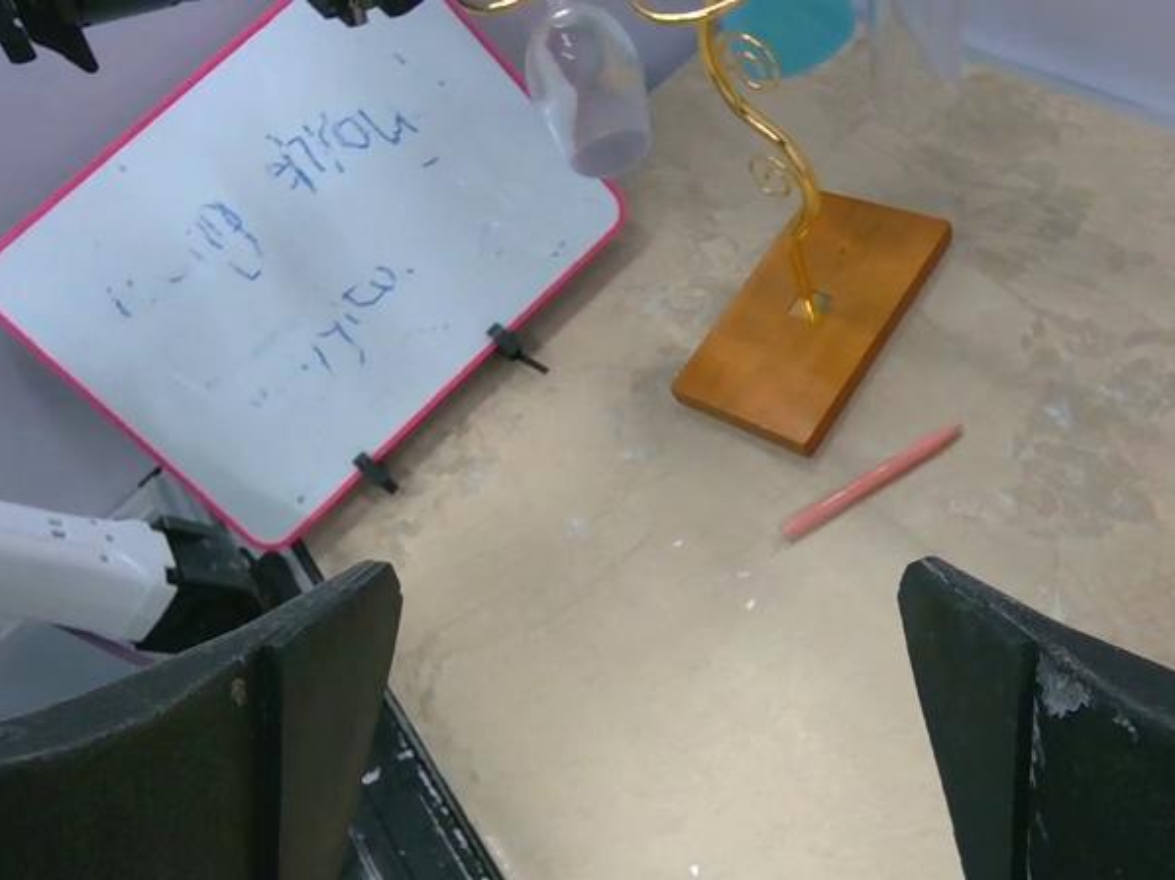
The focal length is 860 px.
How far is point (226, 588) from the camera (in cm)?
55.2
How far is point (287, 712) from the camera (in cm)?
10.4
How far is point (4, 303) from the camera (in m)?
0.615
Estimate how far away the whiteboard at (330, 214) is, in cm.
67.3
